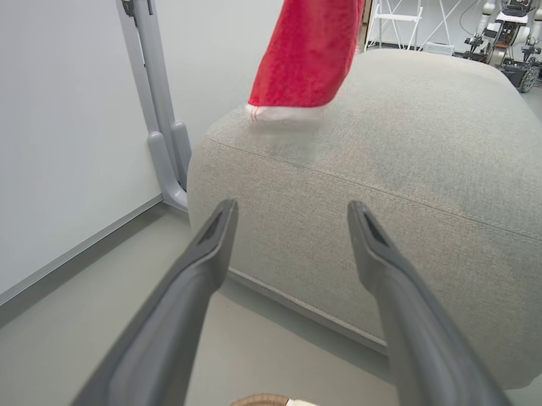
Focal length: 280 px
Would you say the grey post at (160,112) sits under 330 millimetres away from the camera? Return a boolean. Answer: false
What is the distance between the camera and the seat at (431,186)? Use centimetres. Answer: 29.2 centimetres
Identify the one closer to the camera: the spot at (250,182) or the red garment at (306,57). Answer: the red garment at (306,57)
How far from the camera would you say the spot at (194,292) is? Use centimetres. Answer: 7.1 centimetres
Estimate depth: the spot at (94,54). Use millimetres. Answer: 474 millimetres
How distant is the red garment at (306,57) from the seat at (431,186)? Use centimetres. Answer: 20.6 centimetres
